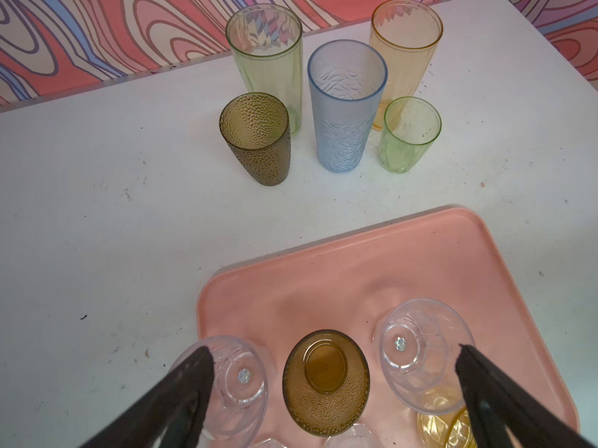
Sliding the amber tumbler at pixel <254, 117> over to the pink tray at pixel <333, 285> would move it in the image in this vertical direction: down.
direction to move the amber tumbler at pixel <254, 117> to reach the tall blue-grey tumbler at pixel <346, 67>, left or right: right
In image terms, the vertical direction the pink tray at pixel <333, 285> must move to reach the tall blue-grey tumbler at pixel <346, 67> is up.
